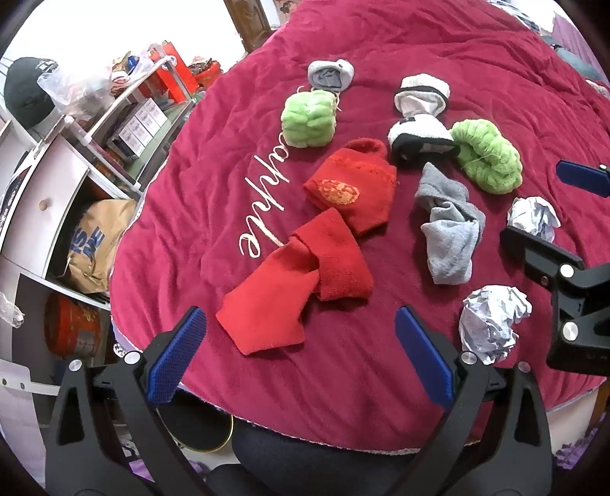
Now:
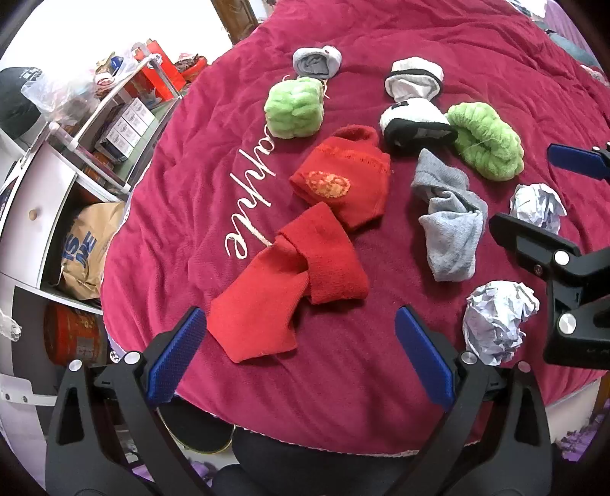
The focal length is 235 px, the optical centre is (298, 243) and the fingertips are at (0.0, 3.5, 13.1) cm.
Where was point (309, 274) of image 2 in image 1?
[320, 272]
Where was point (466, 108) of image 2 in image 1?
[469, 124]
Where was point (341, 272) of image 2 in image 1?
[348, 271]
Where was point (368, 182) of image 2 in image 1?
[376, 191]
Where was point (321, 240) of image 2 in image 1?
[332, 242]
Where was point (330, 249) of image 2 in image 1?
[339, 251]
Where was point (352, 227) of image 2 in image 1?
[359, 232]
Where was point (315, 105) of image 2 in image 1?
[329, 118]
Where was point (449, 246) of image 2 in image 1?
[447, 251]
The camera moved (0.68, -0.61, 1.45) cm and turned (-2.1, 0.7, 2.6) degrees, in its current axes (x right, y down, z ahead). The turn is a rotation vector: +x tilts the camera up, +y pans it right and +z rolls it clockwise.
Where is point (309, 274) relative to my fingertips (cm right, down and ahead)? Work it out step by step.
In image 1: (320, 272)
Lens distortion: small
With the camera's turn undone = (320, 272) rotated by (2.1, -0.7, -2.6) degrees = (318, 262)
Shift in y = 262 - 274 = -12 px
Pixels from centre = 262 - 243 = 19 px
Depth = (focal length × move down - pixels from centre × move ahead) / shift = (235 × (-0.61) - 19 × 1.45) / (-12) = (-143.35 - 27.55) / (-12) = -170.9 / (-12) = 14.2 cm
Right of the camera = (x - centre x) × depth / focal length = (309 - 298) × 14.2 / 235 = 0.7 cm
Down from the camera = (y - centre y) × depth / focal length = (274 - 243) × 14.2 / 235 = 1.9 cm
From the fingertips = (right, down, depth) - fingertips = (0.7, 1.9, 14.2) - (0.0, 3.5, 13.1) = (0.7, -1.6, 1.1) cm
Between the fingers? no
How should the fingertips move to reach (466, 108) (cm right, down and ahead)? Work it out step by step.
In image 1: (469, 124)
Lens distortion: too large to triangulate
Depth ≈ 15.8 cm
Right of the camera ≈ 16.7 cm
Down from the camera ≈ -13.3 cm
From the fingertips = (right, down, depth) - fingertips = (16.7, -13.3, 15.8) - (0.0, 3.5, 13.1) = (16.7, -16.8, 2.7) cm
Between the fingers? no
